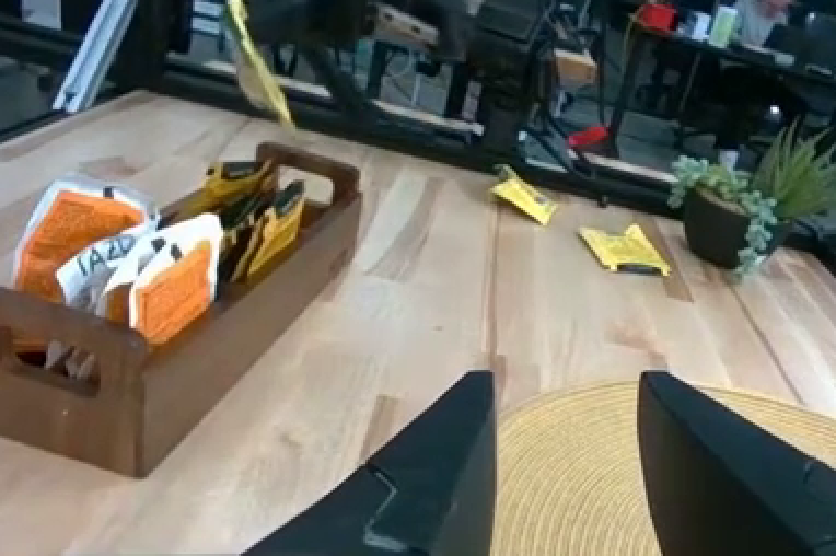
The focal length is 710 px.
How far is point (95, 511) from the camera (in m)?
0.262
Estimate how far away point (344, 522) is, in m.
0.062
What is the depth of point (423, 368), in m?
0.399
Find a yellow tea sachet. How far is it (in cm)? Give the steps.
Position in the image: (513, 191)
Edge pixels: (500, 179), (552, 215)
Span in the image = √((552 - 500)² + (215 - 179)²) = 63 px
Real span ≈ 6.2 cm
Distance from the camera = focal length · real span / span in the image = 710 · 6.2 / 63 = 69.9 cm
